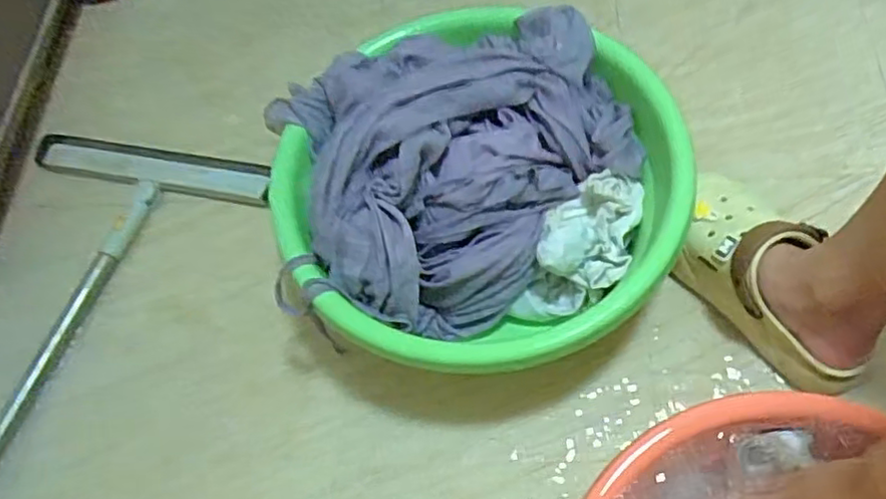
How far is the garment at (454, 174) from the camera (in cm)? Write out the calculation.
Edges: (306, 260), (643, 160)
Real size ≈ 32.8 cm
Apparent size = √((643 - 306)² + (260 - 160)²) = 352 px
Focal length ≈ 670 px
Distance = focal length · real size / apparent size = 670 · 32.8 / 352 = 62.4 cm
